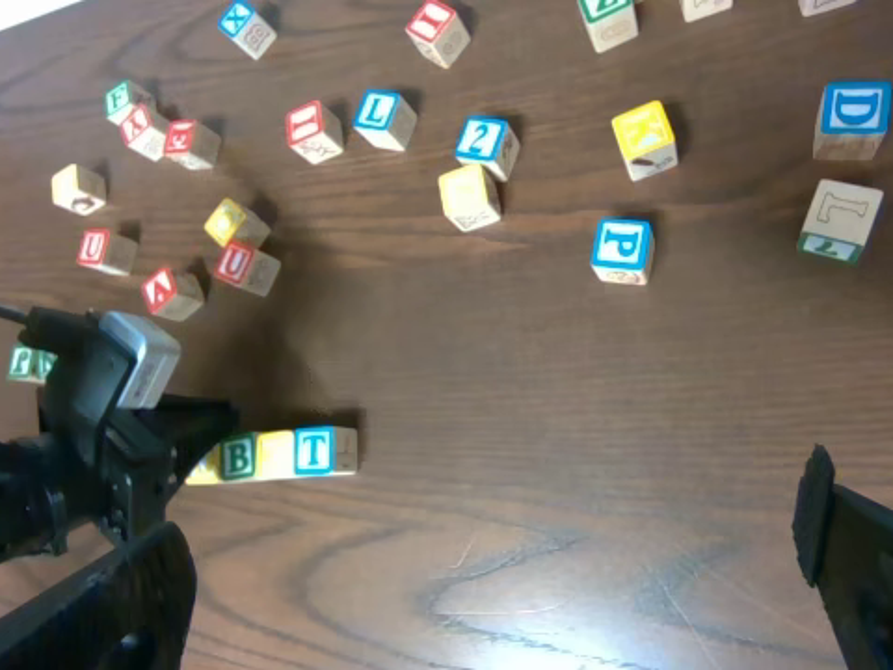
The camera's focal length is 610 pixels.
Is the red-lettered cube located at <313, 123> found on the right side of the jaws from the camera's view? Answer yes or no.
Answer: no
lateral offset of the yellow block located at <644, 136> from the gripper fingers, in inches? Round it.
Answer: right 4 in
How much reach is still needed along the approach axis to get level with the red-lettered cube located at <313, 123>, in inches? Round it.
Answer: 16 in
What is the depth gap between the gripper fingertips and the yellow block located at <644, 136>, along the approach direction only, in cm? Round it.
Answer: 30 cm
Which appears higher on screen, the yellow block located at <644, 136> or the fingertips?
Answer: the yellow block located at <644, 136>
